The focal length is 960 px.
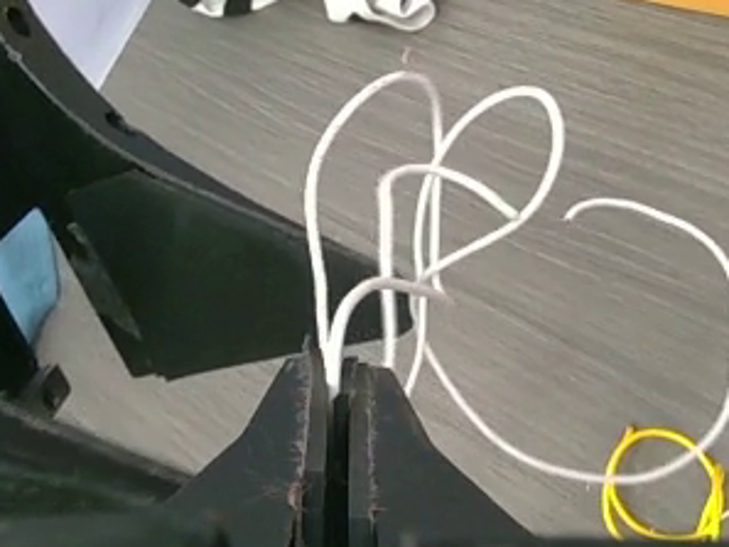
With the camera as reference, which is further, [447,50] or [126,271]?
[447,50]

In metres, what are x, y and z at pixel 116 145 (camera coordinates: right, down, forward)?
(-0.056, -0.029, 0.215)

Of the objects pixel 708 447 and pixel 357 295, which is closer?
pixel 357 295

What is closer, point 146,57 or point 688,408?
point 688,408

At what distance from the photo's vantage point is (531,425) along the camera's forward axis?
18.20 inches

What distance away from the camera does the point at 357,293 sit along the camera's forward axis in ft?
0.696

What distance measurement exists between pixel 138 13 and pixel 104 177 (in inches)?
21.28

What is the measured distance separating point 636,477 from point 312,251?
267 millimetres

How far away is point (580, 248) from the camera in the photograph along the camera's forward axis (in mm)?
477

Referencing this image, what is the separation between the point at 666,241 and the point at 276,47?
0.977ft

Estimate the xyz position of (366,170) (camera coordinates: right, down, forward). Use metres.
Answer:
(0.001, -0.060, 0.561)

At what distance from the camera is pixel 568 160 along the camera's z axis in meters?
0.495

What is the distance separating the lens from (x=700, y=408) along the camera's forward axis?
0.424m

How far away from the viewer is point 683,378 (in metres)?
0.432

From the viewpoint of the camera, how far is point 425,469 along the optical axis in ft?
0.318

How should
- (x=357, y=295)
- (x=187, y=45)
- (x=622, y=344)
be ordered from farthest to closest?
1. (x=187, y=45)
2. (x=622, y=344)
3. (x=357, y=295)

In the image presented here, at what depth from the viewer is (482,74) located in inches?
21.21

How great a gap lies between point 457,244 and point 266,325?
29.6 cm

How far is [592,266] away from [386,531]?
1.332 feet

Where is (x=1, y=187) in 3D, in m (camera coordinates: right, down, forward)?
(-0.083, -0.020, 0.218)

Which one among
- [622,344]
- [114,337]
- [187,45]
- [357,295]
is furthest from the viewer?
[187,45]

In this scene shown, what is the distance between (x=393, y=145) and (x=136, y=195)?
13.74 inches

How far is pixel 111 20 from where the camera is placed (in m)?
0.737
